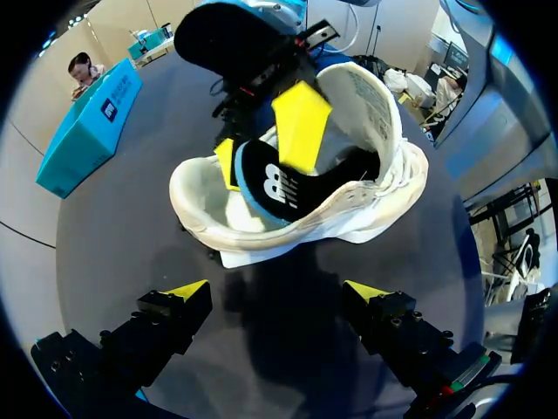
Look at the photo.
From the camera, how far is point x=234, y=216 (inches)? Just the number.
5.5
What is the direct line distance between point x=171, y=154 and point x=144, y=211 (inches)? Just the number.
4.0
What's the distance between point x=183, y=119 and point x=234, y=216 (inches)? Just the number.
10.9
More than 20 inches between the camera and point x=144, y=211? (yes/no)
no
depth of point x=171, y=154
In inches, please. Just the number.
10.1
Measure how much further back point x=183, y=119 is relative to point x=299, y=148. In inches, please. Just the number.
7.7
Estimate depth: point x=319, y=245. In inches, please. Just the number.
8.0
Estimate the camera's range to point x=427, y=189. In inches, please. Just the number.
8.6
